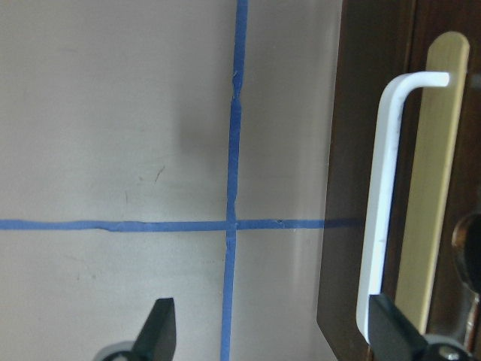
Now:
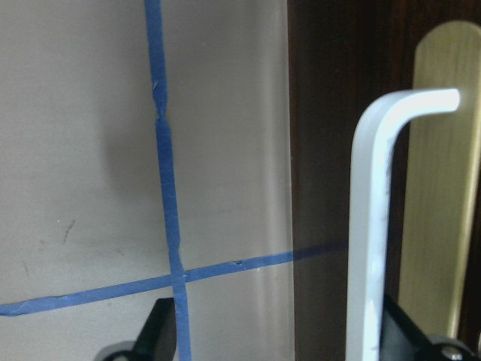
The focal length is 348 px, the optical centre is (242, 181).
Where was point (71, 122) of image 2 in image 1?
[173, 94]
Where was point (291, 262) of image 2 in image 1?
[322, 228]
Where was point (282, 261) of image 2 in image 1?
[314, 226]
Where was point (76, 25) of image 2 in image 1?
[187, 26]
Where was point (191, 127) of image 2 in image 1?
[256, 108]
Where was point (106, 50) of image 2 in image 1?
[204, 46]
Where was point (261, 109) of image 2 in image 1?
[311, 100]
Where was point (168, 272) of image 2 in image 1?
[224, 219]
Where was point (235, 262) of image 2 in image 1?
[277, 220]
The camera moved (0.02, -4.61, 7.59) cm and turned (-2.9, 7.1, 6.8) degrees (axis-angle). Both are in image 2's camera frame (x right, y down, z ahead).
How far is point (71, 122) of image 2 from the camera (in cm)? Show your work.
Match in image 1: (173, 94)
Lens distortion: small
With the camera's turn undone = (173, 94) rotated by (2.9, -7.1, -6.8) degrees = (114, 84)
Shift in x = 114 - 71 = 43 px
Pixels from centre = 114 - 242 = -128 px
Depth = (focal length · move right - pixels from centre · move ahead) / shift = (348 · 0.02 - (-128) · 7.59) / 43 = (6.96 - (-971.52)) / 43 = 978.48 / 43 = 22.8 cm
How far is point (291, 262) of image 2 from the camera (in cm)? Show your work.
Match in image 1: (322, 228)
Lens distortion: small
With the camera's turn undone = (322, 228) rotated by (2.9, -7.1, -6.8) degrees = (281, 202)
Shift in y = 202 - 262 = -60 px
Pixels from centre = 202 - 181 = 21 px
Depth = (focal length · move down - pixels from centre · move ahead) / shift = (348 · (-4.61) - 21 · 7.59) / (-60) = (-1604.28 - 159.39) / (-60) = -1763.67 / (-60) = 29.4 cm
